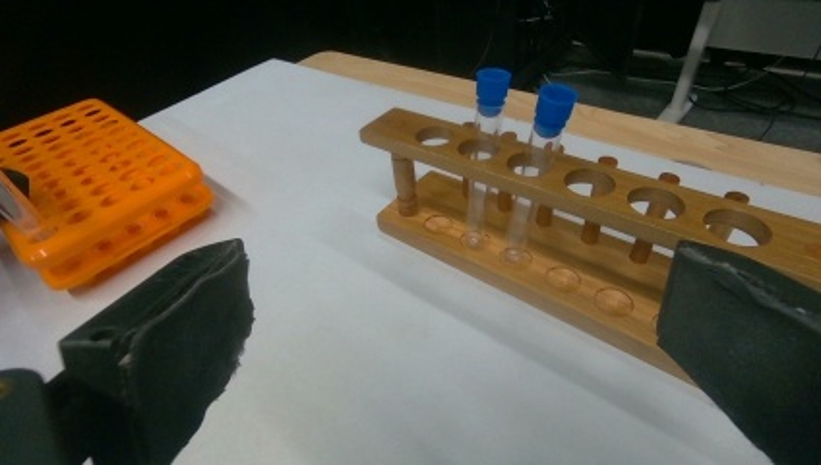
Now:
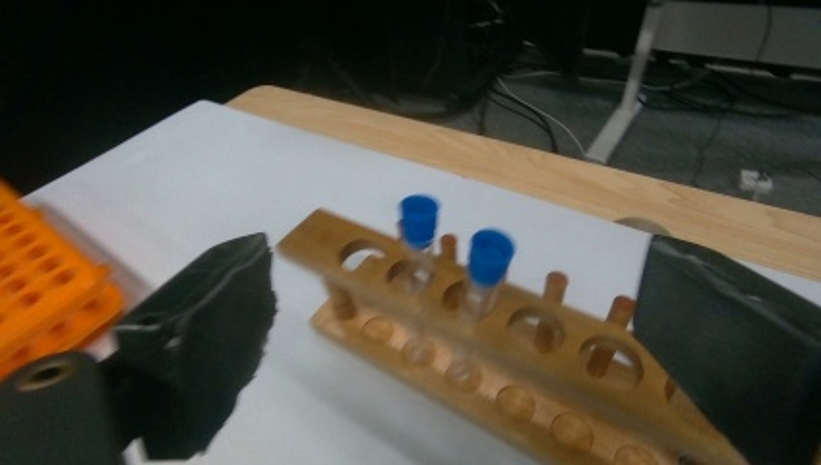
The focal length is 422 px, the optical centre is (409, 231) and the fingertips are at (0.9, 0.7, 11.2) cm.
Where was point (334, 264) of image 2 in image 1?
[411, 141]
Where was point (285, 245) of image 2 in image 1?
[366, 131]
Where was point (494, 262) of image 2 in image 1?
[560, 102]
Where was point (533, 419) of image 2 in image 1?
[578, 291]
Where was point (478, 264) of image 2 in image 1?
[545, 104]
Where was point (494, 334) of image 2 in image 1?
[553, 183]
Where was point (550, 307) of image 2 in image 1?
[604, 168]
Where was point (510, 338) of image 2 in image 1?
[566, 189]
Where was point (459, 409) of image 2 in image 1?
[511, 283]
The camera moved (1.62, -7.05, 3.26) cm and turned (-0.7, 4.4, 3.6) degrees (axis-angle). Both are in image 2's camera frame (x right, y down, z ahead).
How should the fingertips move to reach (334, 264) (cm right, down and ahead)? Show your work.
Match in image 1: (411, 141)
Lens distortion: small
With the camera's turn undone = (411, 141) rotated by (0.7, -4.4, -3.6) degrees = (373, 136)
Parallax in y = 136 - 264 = -128 px
Pixels from centre = 136 - 231 = -95 px
Depth = (focal length * move down - pixels from centre * move ahead) / parallax = (422 * (-7.05) - (-95) * 3.26) / (-128) = (-2975.1 - (-309.7)) / (-128) = -2665.4 / (-128) = 20.8 cm
Right of the camera = (x - centre x) * depth / focal length = (334 - 409) * 20.8 / 422 = -3.7 cm
Down from the camera = (y - centre y) * depth / focal length = (264 - 231) * 20.8 / 422 = 1.6 cm
From the fingertips = (right, down, depth) - fingertips = (-3.7, 1.6, 20.8) - (0.9, 0.7, 11.2) = (-4.6, 0.9, 9.6) cm
Between the fingers? no
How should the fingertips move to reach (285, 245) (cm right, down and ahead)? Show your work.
Match in image 1: (366, 131)
Lens distortion: small
With the camera's turn undone = (366, 131) rotated by (0.7, -4.4, -3.6) degrees = (326, 128)
Parallax in y = 128 - 245 = -117 px
Pixels from centre = 128 - 231 = -103 px
Depth = (focal length * move down - pixels from centre * move ahead) / parallax = (422 * (-7.05) - (-103) * 3.26) / (-117) = (-2975.1 - (-335.78)) / (-117) = -2639.32 / (-117) = 22.6 cm
Right of the camera = (x - centre x) * depth / focal length = (285 - 409) * 22.6 / 422 = -6.6 cm
Down from the camera = (y - centre y) * depth / focal length = (245 - 231) * 22.6 / 422 = 0.7 cm
From the fingertips = (right, down, depth) - fingertips = (-6.6, 0.7, 22.6) - (0.9, 0.7, 11.2) = (-7.5, 0.0, 11.4) cm
Between the fingers? no
